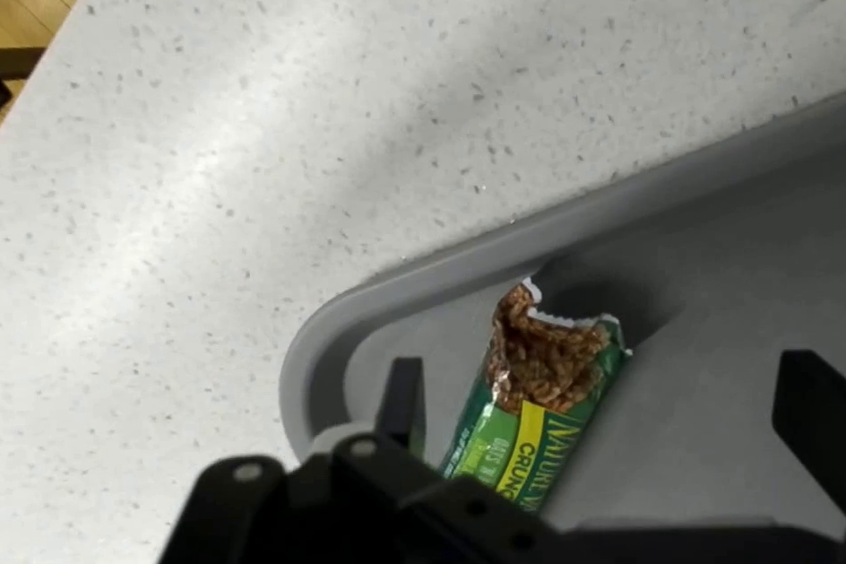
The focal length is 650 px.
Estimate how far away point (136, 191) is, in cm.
23.8
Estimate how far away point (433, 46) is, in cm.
20.3
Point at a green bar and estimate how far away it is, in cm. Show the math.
Location: (543, 385)
Endpoints: (479, 372), (588, 424)
Span in the image = √((588 − 479)² + (424 − 372)²) = 121 px
Actual span ≈ 4.1 cm
Distance from the camera = focal length × actual span ÷ span in the image = 650 × 4.1 ÷ 121 = 22.0 cm
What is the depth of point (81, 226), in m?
0.247
